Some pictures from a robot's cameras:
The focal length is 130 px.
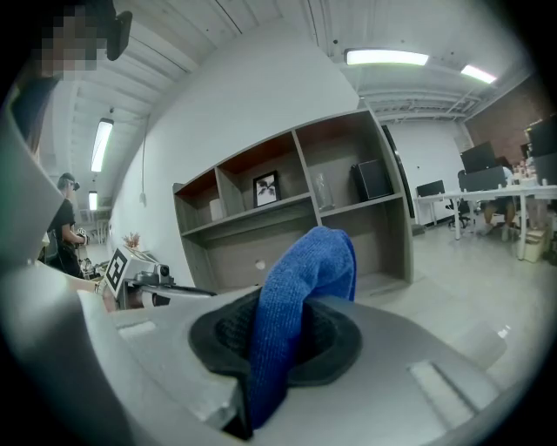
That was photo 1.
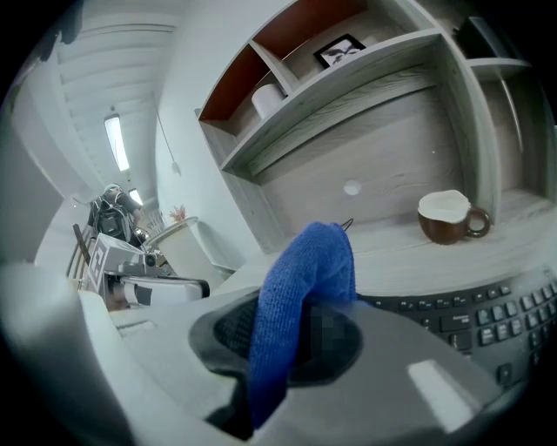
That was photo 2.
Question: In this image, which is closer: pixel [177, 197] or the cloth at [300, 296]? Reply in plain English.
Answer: The cloth at [300, 296], it seems.

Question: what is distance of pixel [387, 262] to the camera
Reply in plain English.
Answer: Looks like 0.187 m.

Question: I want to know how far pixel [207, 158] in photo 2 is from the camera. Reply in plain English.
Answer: I'd say 0.715 m.

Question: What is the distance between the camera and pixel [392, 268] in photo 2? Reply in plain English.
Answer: It's 0.170 m away.

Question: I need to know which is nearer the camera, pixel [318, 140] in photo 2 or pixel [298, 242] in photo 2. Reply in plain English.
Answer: It looks like pixel [298, 242] in photo 2 is nearer.

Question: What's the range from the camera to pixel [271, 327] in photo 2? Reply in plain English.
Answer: Approximately 0.067 m.

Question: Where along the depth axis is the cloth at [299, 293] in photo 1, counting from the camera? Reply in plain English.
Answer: Somewhere near 0.077 m.

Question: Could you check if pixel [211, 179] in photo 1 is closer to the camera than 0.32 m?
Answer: No.

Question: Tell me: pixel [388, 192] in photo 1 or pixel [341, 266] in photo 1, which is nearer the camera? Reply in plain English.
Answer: Pretty sure it's pixel [341, 266] in photo 1.

